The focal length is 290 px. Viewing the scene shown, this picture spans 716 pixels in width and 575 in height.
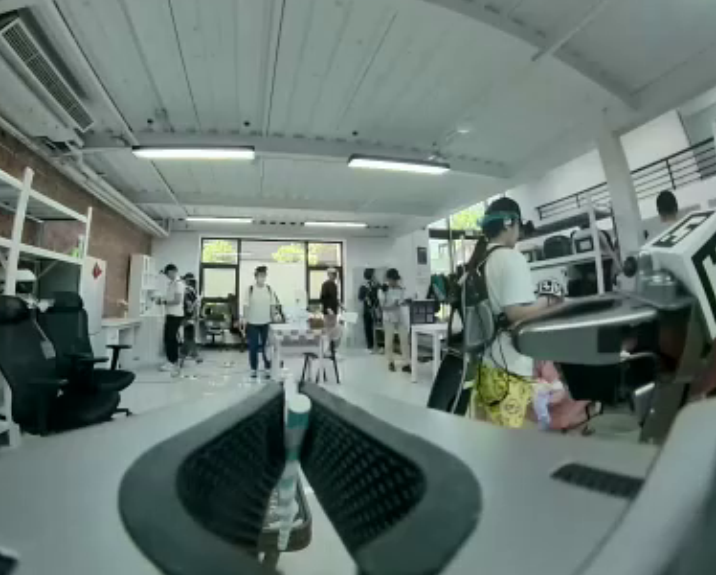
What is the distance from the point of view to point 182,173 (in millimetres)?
3319

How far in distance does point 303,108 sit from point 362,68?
2.344 feet

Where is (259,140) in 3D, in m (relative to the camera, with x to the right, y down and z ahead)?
(-1.011, -1.558, 2.681)

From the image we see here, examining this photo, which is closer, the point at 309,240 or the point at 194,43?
the point at 194,43

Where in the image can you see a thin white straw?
(293,428)

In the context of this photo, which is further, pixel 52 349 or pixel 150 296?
pixel 150 296

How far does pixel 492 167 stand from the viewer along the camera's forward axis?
3796mm

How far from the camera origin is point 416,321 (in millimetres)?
4113

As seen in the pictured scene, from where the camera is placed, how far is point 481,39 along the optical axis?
1.635 metres

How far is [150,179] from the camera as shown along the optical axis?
10.968 feet

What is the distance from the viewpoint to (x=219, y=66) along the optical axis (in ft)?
5.337

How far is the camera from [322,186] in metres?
4.265

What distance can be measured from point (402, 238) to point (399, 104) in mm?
3151

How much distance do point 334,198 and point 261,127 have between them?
7.707 feet

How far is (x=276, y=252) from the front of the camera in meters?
4.827

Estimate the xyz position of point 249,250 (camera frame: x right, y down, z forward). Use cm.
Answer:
(-185.8, -62.7, 471.2)

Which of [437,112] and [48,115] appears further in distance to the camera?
[437,112]

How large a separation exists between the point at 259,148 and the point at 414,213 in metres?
3.188
